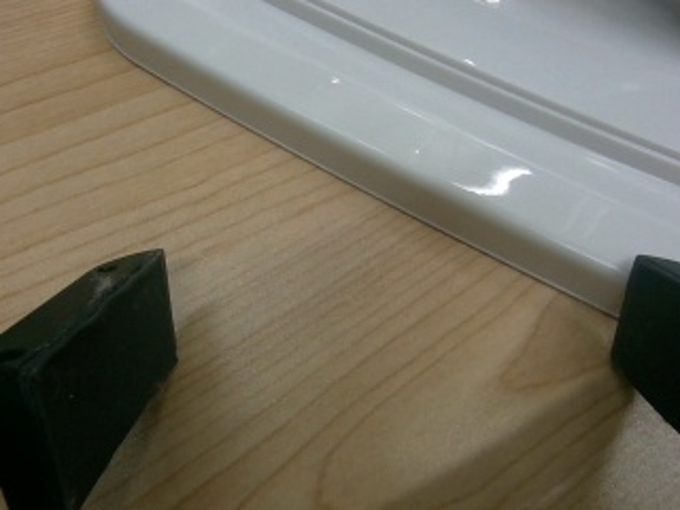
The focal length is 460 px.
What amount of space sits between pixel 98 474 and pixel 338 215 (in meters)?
0.072

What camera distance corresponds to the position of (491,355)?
0.099 m

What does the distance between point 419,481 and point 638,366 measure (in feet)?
0.149

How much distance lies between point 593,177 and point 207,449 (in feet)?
0.322

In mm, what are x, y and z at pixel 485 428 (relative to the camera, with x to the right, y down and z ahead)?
(30, 35, 92)

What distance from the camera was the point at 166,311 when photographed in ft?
0.268

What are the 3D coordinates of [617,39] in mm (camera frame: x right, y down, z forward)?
(78, -61, 128)

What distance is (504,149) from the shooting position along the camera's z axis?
0.107 metres

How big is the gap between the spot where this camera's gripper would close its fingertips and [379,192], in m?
0.023

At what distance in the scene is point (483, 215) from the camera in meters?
0.104

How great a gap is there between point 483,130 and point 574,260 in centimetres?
4.0

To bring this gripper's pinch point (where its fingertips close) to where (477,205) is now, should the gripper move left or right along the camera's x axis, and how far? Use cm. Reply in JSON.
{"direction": "right", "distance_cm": 1.9}

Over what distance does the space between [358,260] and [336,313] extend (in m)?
0.014

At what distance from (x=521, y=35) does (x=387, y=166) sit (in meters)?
0.062

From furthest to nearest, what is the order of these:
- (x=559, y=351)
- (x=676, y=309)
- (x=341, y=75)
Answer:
(x=341, y=75) > (x=559, y=351) > (x=676, y=309)

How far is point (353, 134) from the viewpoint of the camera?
11.2 cm

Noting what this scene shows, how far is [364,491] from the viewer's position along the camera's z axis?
0.088 metres

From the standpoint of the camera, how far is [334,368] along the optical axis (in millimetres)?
99

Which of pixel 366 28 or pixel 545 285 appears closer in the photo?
pixel 545 285

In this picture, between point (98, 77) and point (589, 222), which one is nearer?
point (589, 222)

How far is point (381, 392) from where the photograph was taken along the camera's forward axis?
96mm

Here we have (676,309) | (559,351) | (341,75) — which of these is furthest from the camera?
(341,75)

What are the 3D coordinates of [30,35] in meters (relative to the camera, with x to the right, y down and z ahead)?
(-0.095, -0.068, 0.143)

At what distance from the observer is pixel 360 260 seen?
0.109 meters

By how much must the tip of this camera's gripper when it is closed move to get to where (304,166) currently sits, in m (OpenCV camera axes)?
(-0.021, -0.031, 0.007)

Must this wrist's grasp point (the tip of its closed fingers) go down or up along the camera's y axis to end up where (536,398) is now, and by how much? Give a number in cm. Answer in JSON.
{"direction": "down", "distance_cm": 2.2}

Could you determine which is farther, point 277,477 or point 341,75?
point 341,75
